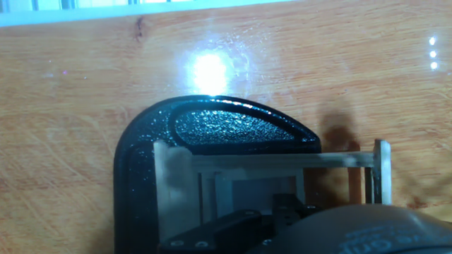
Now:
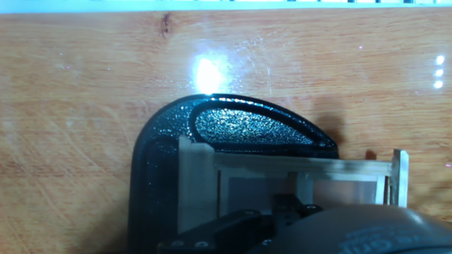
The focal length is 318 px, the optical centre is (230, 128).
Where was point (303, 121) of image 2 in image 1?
[283, 117]
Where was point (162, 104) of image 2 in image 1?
[141, 109]
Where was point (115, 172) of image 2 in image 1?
[99, 180]
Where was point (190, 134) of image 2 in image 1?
[170, 138]
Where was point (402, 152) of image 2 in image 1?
[383, 142]
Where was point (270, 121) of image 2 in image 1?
[251, 119]
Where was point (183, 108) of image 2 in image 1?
[161, 112]
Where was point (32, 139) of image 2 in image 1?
[13, 153]
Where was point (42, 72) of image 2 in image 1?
[18, 85]
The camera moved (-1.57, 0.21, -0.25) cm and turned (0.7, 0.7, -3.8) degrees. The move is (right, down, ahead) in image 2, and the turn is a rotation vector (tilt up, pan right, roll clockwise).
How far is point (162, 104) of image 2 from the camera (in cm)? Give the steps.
In image 1: (141, 109)
Lens distortion: small
Without the rotation = (141, 109) rotated by (-0.7, -0.7, 3.8) degrees = (138, 107)
Disparity in x = 138 - 162 = -24 px
Pixels from centre = 138 - 230 = -92 px
Depth = (focal length · move right - pixels from centre · move ahead) / disparity = (318 · (-1.57) - (-92) · (-0.25)) / (-24) = (-499.26 - 23) / (-24) = -522.26 / (-24) = 21.8 cm
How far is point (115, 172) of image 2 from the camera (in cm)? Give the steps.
In image 1: (99, 180)
Lens distortion: small
Without the rotation = (99, 180) rotated by (-0.7, -0.7, 3.8) degrees = (91, 175)
Disparity in x = 91 - 115 = -24 px
Pixels from centre = 91 - 230 = -139 px
Depth = (focal length · move right - pixels from centre · move ahead) / disparity = (318 · (-1.57) - (-139) · (-0.25)) / (-24) = (-499.26 - 34.75) / (-24) = -534.01 / (-24) = 22.3 cm
